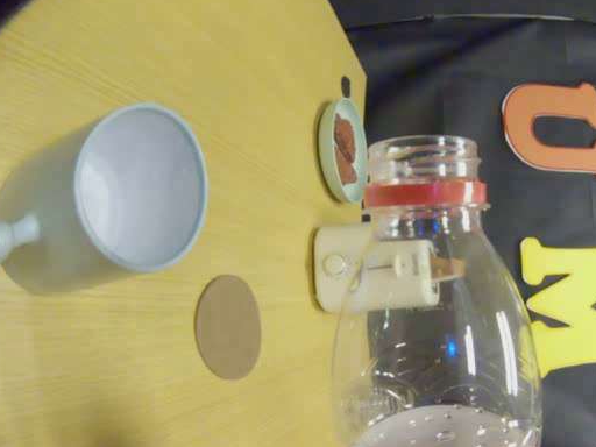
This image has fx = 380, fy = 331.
Input: which one is more distant the small dish at (343, 150) or the coaster at (228, 326)
Output: The farther one is the small dish.
Input: which one is more distant point (342, 401) or point (259, 446)
Output: The farther one is point (259, 446).
Input: which one is more distant point (305, 442) or point (461, 381)
Output: The farther one is point (305, 442).
Input: which one is more distant point (584, 423) or point (590, 101)
Output: The farther one is point (590, 101).
